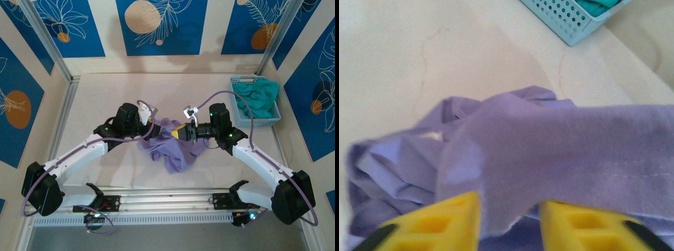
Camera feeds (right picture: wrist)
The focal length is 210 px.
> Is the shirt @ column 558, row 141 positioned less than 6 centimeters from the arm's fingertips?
yes
